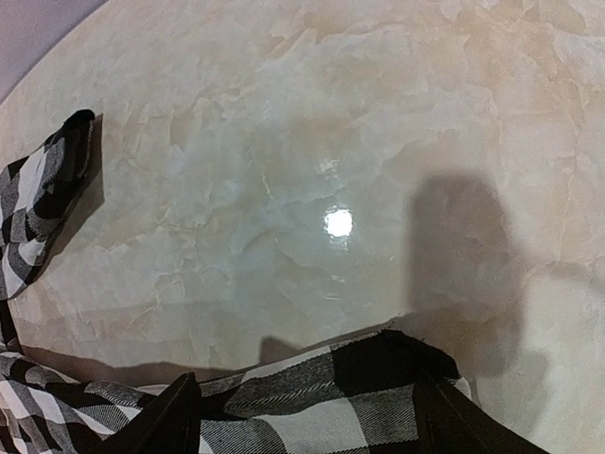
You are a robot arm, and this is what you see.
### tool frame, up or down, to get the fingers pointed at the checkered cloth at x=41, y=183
To aim directly at the checkered cloth at x=41, y=183, the end effector must shift, in its own frame, up.

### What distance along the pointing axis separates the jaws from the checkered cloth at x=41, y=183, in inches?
To be level with the checkered cloth at x=41, y=183, the gripper must still advance 3.0 in.

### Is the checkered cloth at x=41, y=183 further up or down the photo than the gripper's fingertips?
In the photo, the checkered cloth at x=41, y=183 appears further up.

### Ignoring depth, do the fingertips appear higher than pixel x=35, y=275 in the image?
No.

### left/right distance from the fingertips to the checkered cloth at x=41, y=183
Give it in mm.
I need to move sideways to line up with the checkered cloth at x=41, y=183, and the move is 151 mm to the left.

